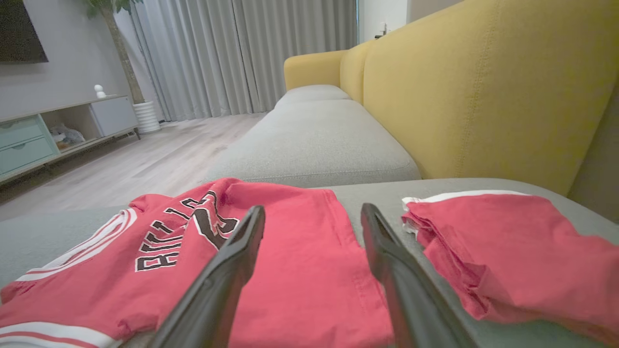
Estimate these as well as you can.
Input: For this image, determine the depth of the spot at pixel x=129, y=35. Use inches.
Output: 117.3 in
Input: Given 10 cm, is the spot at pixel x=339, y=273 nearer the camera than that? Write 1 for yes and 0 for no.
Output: 0
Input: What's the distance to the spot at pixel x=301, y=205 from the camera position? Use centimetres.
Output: 30.8 cm
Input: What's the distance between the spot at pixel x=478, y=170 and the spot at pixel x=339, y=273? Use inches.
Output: 18.0 in
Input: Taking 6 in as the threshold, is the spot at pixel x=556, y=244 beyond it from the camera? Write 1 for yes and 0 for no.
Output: 1
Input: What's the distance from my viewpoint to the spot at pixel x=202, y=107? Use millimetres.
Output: 3469 mm
